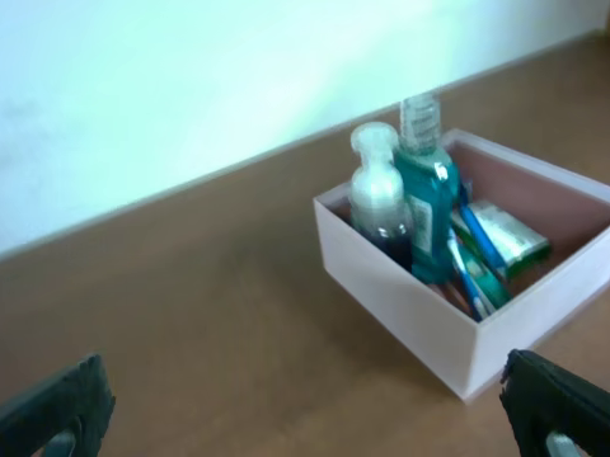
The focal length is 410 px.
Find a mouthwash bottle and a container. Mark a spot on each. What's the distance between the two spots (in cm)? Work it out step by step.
Mouthwash bottle: pixel (425, 164), depth ≈ 33.5 cm
Container: pixel (580, 211), depth ≈ 37.0 cm
Offset in the image plane ≈ 15.5 cm
Depth offset = 37.0 − 33.5 = 3.5 cm
Total distance = √(offset in the image plane² + depth offset²) = √(15.5² + 3.5²) = 15.9 cm
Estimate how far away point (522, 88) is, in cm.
72.7
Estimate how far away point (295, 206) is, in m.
0.55
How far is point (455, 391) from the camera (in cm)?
31.8
